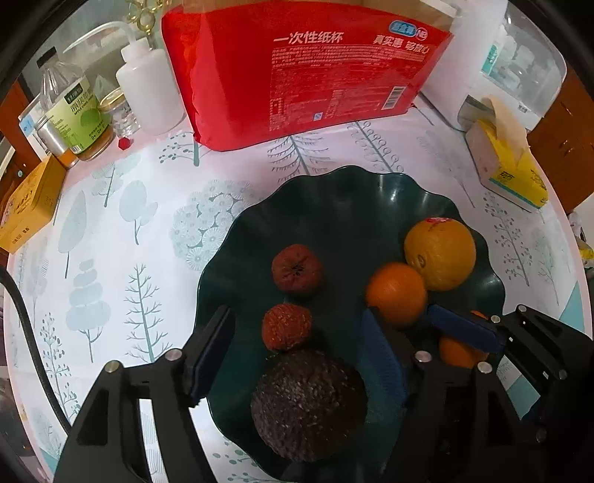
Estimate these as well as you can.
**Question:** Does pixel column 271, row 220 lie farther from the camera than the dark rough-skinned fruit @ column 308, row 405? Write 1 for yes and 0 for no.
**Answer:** 1

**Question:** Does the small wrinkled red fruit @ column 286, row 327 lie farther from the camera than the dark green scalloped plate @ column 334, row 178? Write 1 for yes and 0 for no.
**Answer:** 0

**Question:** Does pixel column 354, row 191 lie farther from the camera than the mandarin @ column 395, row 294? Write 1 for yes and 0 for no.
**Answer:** 1

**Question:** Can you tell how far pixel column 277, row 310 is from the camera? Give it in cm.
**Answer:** The depth is 12.5cm.

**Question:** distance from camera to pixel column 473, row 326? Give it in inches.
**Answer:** It's about 3.9in away.

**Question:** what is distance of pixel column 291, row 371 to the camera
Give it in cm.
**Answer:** Roughly 9.2cm from the viewpoint.

